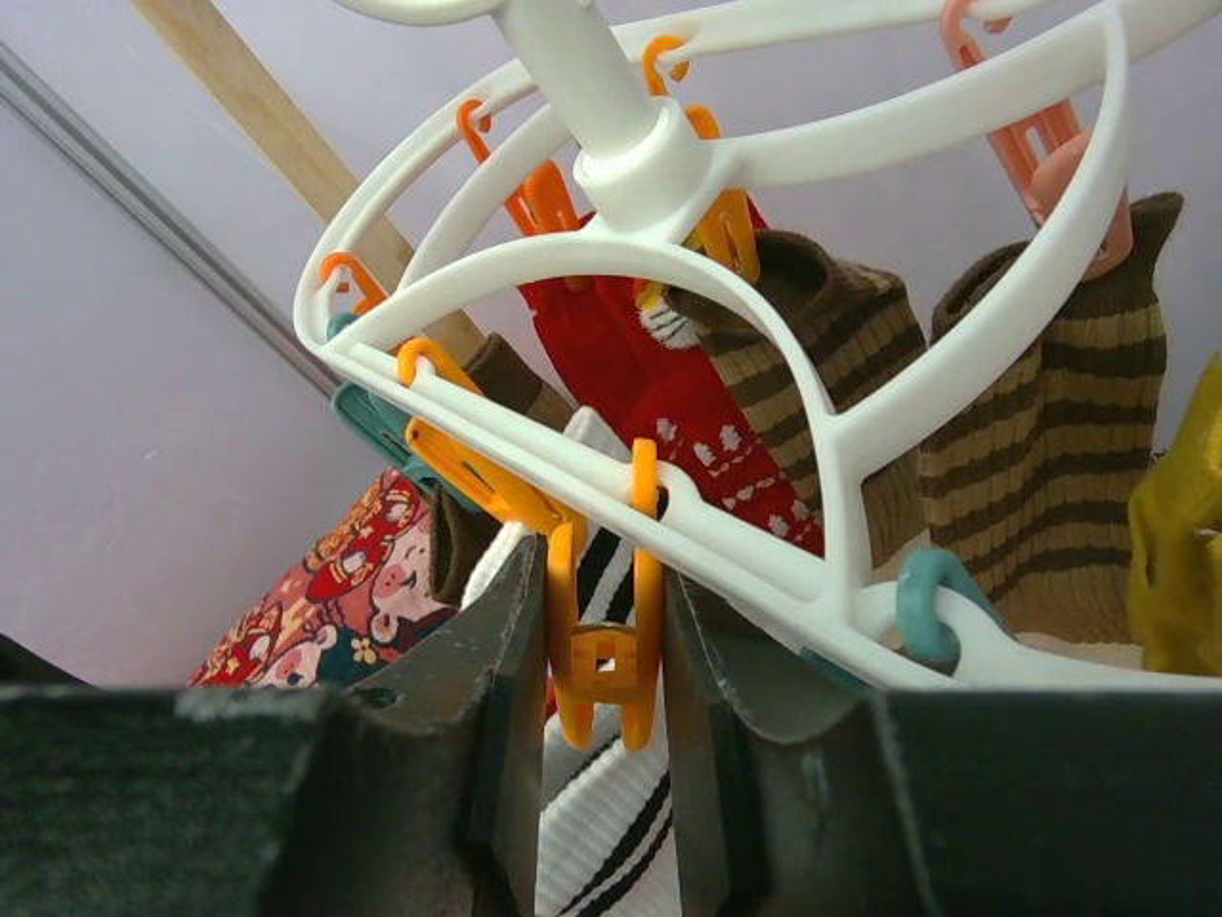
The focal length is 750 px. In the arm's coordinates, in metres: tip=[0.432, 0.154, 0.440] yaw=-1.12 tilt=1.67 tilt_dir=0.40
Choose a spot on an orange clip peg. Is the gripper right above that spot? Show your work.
Orange clip peg: at (608, 660)
Where the gripper would land: (609, 564)
Error right in the picture ~ 0.003 m
Error up in the picture ~ -0.026 m
Picture right, in the arm's axes = (cos(yaw), sin(yaw)) = (cos(-1.12), sin(-1.12)) = (0.436, -0.900)
Picture up, in the arm's axes = (-sin(yaw), cos(yaw)) = (0.900, 0.436)
Move = error right * picture right + error up * picture up = 0.003 * (0.436, -0.900) + (-0.026) * (0.900, 0.436) = (-0.022, -0.014) m
New position = tip + move = (0.432, 0.154) + (-0.022, -0.014) = (0.410, 0.140) m
Length of the move = sqrt((-0.022)**2 + (-0.014)**2) = 0.026 m
Lined up (within 0.02 m)? 0.026 >= 0.02, so no
